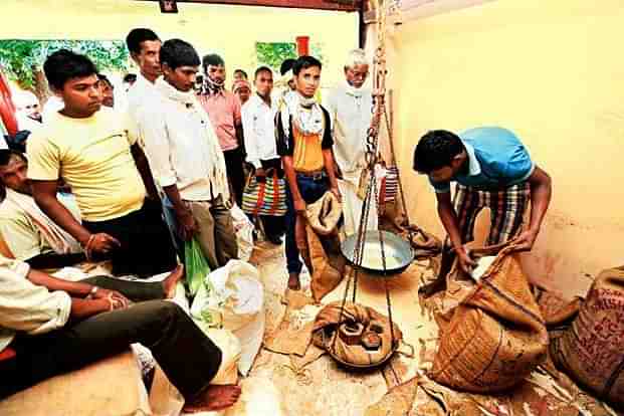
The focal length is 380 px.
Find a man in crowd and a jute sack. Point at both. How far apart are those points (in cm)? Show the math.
Man in crowd: at (304, 155), depth ~ 243.2 cm
Jute sack: at (492, 333), depth ~ 168.7 cm
Offset in the image plane ~ 123.6 cm
Depth offset = 243.2 - 168.7 = 74.5 cm
Straight-line distance = sqrt(offset in the image plane**2 + depth offset**2) = sqrt(123.6**2 + 74.5**2) = 144.3 cm
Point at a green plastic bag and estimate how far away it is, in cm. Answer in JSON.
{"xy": [195, 265], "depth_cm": 215.9}
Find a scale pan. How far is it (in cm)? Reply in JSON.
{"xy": [374, 252], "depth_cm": 269.9}
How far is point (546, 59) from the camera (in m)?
2.110
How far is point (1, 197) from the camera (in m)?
1.860
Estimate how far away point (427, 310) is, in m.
2.446
